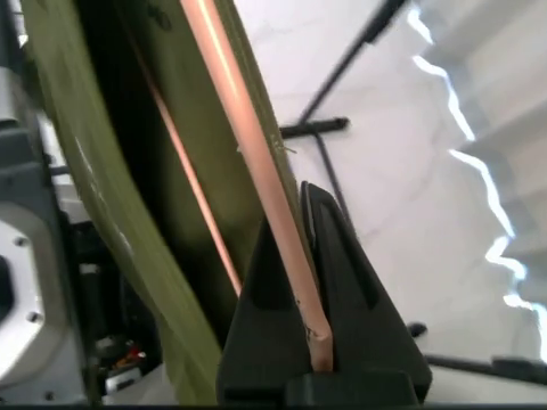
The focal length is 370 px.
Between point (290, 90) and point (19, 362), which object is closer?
point (19, 362)

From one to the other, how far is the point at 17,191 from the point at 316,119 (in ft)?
3.49

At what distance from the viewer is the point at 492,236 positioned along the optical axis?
1.34m

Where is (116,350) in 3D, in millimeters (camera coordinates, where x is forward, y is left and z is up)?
(761, 330, -306)

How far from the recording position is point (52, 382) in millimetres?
280

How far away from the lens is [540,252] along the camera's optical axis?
1208 mm

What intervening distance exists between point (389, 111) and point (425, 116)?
15.6 centimetres

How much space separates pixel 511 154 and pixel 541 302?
0.52 meters

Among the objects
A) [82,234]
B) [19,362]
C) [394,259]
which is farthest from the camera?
[394,259]

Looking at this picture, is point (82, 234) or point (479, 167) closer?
point (82, 234)

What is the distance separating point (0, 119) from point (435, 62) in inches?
61.23

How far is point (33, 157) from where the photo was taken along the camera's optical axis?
31.4 cm

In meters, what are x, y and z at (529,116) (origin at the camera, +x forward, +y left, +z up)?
(1.209, -0.841, 0.291)

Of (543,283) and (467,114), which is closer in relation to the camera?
(543,283)

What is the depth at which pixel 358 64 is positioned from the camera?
1387 mm

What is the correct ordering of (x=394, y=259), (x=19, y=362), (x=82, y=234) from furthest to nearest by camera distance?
1. (x=394, y=259)
2. (x=82, y=234)
3. (x=19, y=362)

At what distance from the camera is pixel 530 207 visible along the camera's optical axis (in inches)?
51.14

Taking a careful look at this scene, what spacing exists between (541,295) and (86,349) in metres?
1.41

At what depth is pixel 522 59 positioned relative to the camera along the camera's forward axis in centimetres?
121.5

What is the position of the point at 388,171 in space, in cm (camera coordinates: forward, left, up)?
(129.3, -39.9, 11.8)

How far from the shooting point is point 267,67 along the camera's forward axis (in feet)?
4.12

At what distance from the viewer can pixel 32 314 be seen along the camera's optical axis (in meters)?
0.28

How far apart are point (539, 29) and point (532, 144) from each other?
36.0 centimetres
